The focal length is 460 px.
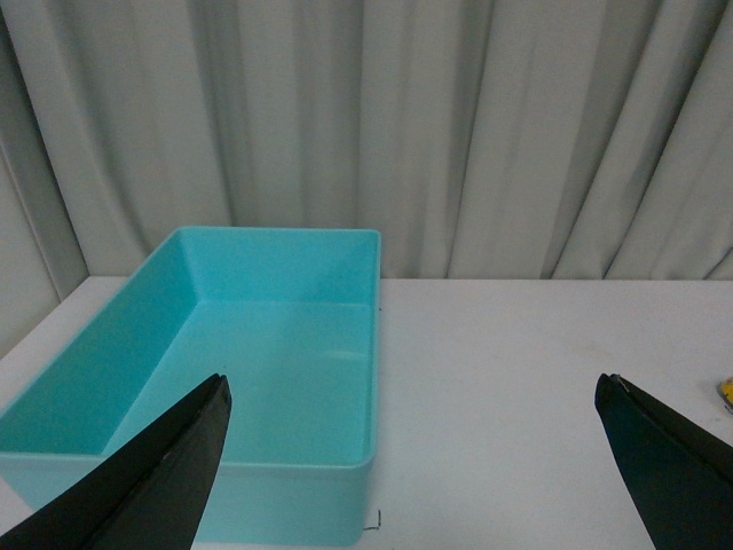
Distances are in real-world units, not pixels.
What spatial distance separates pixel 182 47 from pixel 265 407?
36.8 cm

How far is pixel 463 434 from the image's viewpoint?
1.336ft

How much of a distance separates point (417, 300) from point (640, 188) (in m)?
0.315

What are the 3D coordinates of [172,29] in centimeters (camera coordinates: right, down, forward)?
(-19.3, -25.1, 45.0)

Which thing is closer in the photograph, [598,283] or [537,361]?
[537,361]

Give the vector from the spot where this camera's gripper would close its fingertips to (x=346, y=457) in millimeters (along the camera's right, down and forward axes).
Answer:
(-25, 126, 280)

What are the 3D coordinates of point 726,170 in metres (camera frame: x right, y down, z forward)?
(0.434, -0.134, 0.545)

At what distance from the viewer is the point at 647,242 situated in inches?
23.87

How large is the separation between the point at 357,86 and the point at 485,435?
38.4 cm

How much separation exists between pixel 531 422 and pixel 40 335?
0.548 metres

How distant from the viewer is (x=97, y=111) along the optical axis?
1.688 feet

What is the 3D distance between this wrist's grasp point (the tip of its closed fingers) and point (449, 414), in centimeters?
35.0

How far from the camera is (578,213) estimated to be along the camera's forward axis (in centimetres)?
58.7

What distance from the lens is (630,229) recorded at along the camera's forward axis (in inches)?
23.72

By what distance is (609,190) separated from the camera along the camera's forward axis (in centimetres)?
55.9

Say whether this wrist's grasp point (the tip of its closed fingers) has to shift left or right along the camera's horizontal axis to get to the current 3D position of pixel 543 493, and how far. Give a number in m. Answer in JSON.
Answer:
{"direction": "right", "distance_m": 0.131}

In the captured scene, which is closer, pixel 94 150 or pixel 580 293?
pixel 94 150

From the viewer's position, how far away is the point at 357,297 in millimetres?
575

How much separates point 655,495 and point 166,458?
3.43 inches

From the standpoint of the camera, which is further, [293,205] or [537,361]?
[293,205]

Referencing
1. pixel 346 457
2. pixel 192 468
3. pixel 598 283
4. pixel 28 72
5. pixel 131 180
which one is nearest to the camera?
pixel 192 468

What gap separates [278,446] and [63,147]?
0.430m

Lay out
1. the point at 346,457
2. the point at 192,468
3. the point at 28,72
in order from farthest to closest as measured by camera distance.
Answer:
1. the point at 28,72
2. the point at 346,457
3. the point at 192,468

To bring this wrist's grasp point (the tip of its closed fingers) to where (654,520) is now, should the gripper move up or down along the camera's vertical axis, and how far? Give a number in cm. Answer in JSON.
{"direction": "down", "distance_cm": 2.3}

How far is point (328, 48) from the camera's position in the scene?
479 mm

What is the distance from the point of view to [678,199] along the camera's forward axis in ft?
1.853

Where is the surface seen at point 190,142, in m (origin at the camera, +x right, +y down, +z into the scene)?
(-0.198, -0.157, 0.515)
